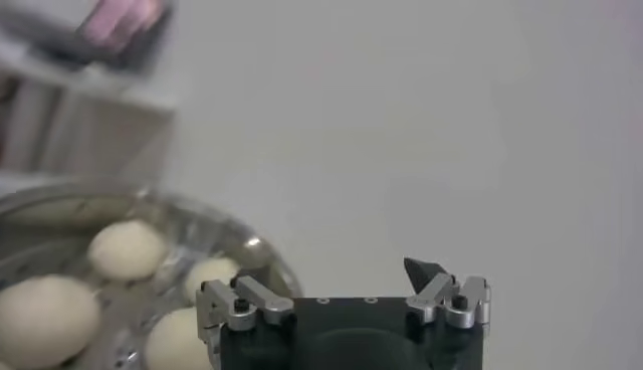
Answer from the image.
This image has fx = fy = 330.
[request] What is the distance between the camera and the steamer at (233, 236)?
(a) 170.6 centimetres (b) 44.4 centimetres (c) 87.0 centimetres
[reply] (b)
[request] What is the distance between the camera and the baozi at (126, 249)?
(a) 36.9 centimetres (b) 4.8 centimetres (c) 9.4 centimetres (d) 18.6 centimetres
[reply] (a)
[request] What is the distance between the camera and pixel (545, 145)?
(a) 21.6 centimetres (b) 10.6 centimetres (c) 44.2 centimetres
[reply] (c)
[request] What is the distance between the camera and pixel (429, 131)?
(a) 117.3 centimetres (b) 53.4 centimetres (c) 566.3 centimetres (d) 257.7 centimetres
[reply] (b)
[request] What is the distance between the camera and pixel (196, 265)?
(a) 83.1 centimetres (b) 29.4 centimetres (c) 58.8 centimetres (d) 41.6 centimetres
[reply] (d)
